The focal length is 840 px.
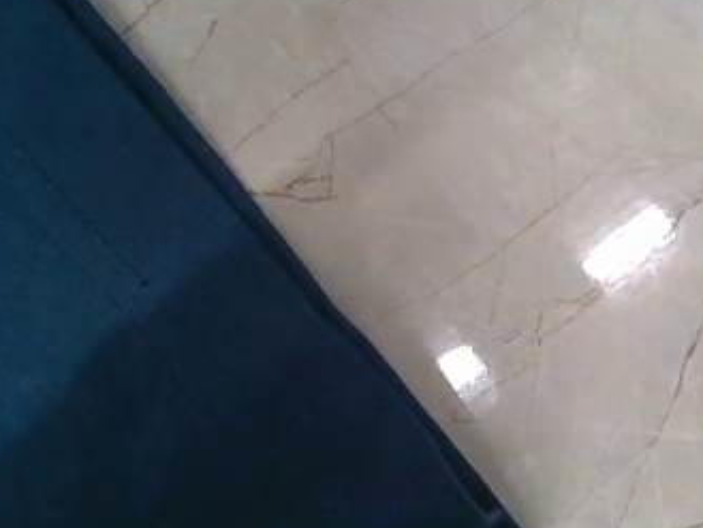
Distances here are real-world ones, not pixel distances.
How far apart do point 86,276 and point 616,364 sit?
0.307 ft

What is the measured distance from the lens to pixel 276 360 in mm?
142

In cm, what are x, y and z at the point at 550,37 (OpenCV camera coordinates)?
(3.1, -3.5, 13.1)

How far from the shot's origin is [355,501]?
0.483 ft

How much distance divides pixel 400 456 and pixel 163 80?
0.073 metres

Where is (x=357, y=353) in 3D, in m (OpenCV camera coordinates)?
(0.001, 0.015, 0.143)

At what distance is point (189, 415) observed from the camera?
5.67 inches

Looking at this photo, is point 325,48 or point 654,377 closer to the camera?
point 325,48

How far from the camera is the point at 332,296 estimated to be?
0.470 ft

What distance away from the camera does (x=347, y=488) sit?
14.7cm

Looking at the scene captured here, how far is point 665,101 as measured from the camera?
5.36 inches

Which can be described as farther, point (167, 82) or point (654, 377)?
point (654, 377)

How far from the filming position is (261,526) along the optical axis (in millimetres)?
149

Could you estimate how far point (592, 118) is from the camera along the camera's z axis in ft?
0.447

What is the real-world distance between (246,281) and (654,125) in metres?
0.072

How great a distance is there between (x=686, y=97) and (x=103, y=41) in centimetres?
9.2

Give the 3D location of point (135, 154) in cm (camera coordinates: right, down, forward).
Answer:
(-3.2, -1.6, 13.1)

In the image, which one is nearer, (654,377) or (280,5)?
(280,5)

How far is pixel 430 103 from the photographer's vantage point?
0.134m

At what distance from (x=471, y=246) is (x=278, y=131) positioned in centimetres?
3.7

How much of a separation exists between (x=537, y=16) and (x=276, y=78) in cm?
4.1
